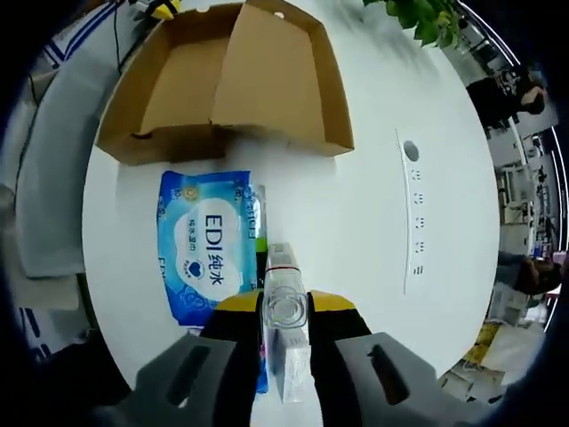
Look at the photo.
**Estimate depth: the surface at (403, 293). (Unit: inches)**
Roughly 9.8 in from the viewpoint.

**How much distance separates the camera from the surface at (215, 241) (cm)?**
That's 18.2 cm.

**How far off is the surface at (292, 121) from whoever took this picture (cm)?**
20.2 cm, roughly.

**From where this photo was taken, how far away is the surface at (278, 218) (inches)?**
9.0 in from the camera.

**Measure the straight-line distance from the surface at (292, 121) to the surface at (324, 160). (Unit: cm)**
Straight line: 7.2 cm.

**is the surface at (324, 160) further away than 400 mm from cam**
No.

